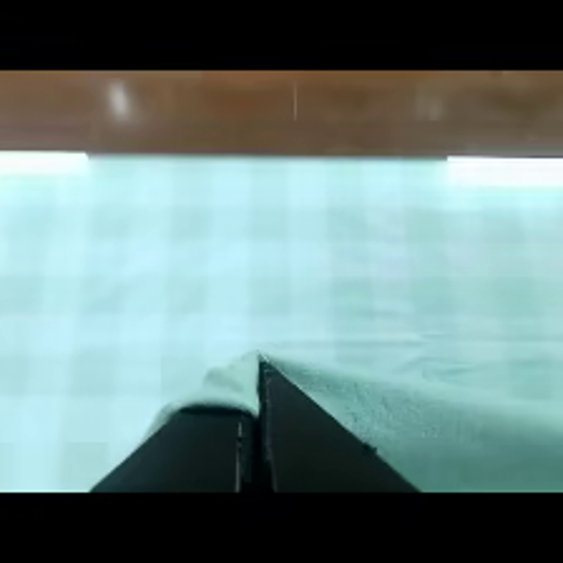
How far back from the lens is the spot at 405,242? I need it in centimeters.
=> 57.0 cm
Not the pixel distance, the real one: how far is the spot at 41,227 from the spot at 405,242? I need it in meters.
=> 0.346 m
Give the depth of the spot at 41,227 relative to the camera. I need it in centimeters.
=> 57.5 cm
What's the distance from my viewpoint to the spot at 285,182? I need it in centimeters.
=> 59.1 cm
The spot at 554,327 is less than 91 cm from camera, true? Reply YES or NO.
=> YES
